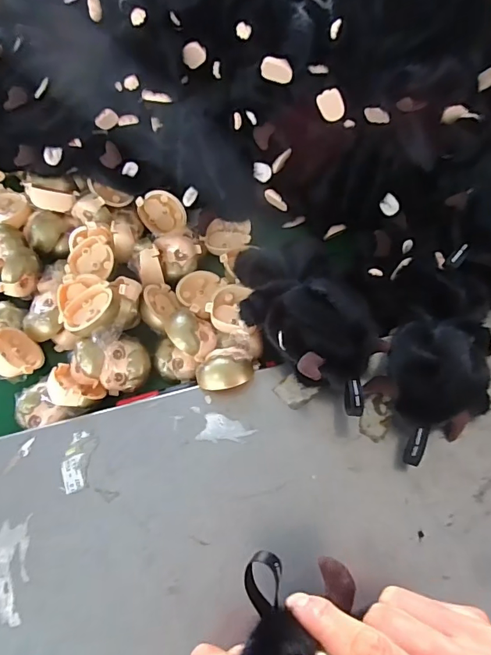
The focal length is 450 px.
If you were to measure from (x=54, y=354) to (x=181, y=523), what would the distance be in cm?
20.9

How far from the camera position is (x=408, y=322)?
35.4 cm

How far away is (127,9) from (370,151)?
0.237 metres

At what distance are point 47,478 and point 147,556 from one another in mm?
101

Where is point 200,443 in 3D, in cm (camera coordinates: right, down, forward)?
(-3.5, 9.2, 35.3)

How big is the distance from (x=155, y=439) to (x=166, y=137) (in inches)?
11.09

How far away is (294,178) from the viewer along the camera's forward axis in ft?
1.381

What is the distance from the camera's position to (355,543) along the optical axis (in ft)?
1.040

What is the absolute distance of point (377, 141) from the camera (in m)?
0.410

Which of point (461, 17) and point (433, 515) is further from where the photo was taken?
point (461, 17)

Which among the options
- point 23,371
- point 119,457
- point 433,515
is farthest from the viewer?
point 23,371

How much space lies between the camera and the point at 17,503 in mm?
340

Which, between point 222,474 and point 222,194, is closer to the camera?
point 222,474

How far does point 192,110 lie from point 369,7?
0.544ft

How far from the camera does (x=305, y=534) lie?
32.1 cm

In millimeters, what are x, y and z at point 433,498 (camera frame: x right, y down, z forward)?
(138, 125, 325)

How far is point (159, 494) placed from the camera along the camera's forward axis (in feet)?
1.097

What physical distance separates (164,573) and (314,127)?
383 mm

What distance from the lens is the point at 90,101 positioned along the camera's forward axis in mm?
402

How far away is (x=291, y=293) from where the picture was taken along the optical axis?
1.150ft

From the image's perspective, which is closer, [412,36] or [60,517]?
[60,517]

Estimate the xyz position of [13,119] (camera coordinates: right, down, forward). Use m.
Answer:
(-0.192, -0.172, 0.375)

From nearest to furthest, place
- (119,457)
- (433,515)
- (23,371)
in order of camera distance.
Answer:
(433,515)
(119,457)
(23,371)
